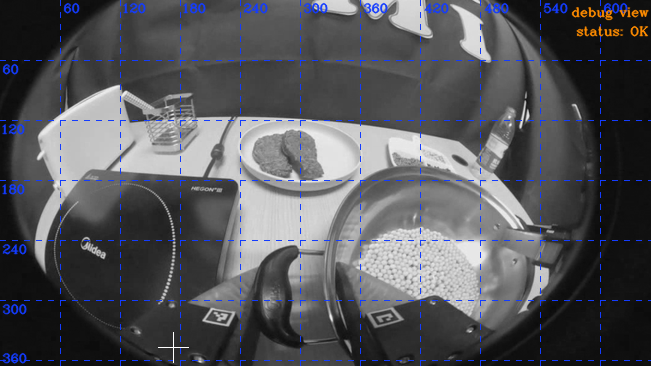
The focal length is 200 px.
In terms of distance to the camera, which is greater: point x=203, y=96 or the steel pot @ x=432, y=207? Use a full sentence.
Measured from the camera, the farther of point x=203, y=96 and the steel pot @ x=432, y=207 is point x=203, y=96.

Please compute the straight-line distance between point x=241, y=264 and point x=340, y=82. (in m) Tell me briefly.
As the crow flies, point x=241, y=264 to point x=340, y=82 is 0.524 metres.

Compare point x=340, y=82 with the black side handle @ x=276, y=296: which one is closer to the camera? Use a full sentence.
Comparing point x=340, y=82 with the black side handle @ x=276, y=296, the nearer to the camera is the black side handle @ x=276, y=296.

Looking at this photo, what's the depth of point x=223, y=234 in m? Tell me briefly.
The camera is separated from point x=223, y=234 by 0.145 metres.

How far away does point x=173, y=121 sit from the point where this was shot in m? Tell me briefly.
Point x=173, y=121 appears at a camera distance of 0.268 metres.

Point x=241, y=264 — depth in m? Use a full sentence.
The estimated depth of point x=241, y=264 from the camera is 0.175 metres.

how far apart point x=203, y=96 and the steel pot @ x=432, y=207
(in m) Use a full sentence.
In the real scene, point x=203, y=96 and the steel pot @ x=432, y=207 are separated by 0.599 metres, point to point.

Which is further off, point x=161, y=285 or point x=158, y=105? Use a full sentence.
Between point x=161, y=285 and point x=158, y=105, the one lying at greater depth is point x=158, y=105.

